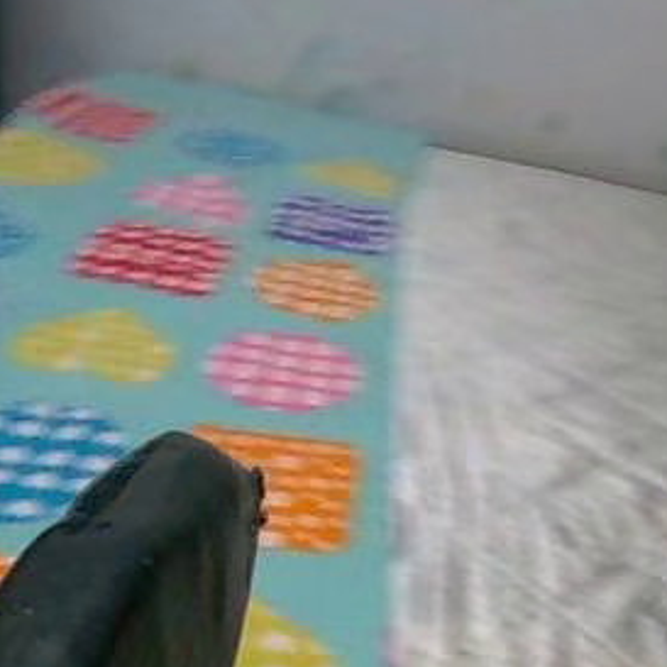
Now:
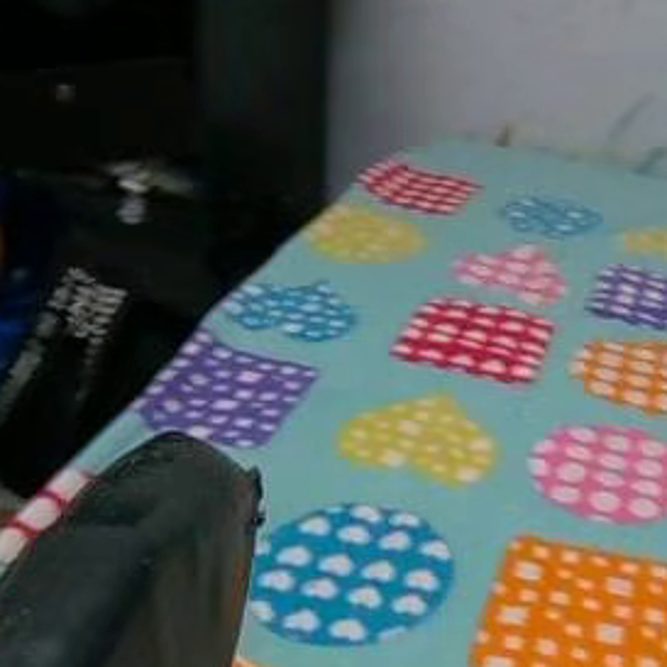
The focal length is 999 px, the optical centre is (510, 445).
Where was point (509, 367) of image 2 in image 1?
[186, 282]
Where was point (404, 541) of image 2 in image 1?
[79, 432]
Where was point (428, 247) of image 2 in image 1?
[105, 173]
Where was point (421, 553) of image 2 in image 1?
[96, 442]
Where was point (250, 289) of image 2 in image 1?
out of view
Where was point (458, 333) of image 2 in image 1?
[135, 252]
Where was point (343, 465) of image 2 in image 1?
[15, 370]
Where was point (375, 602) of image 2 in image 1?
[48, 484]
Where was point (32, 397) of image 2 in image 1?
out of view
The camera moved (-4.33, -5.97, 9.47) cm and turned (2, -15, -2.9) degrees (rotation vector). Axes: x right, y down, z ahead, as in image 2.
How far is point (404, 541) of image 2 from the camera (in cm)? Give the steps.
In image 1: (79, 432)
Lens distortion: small
With the camera's turn undone = (79, 432) rotated by (-2, 15, 2.9) degrees = (364, 453)
Disparity in y = 453 - 541 = -88 px
Pixels from centre = 453 - 445 = 8 px
Depth = (focal length * move down - pixels from centre * move ahead) / disparity = (999 * (-5.97) - 8 * 9.47) / (-88) = (-5964.03 - 75.76) / (-88) = -6039.79 / (-88) = 68.6 cm
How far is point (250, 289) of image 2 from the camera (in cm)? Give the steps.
In image 1: out of view, so can't triangulate
Estimated depth ≈ 94.4 cm
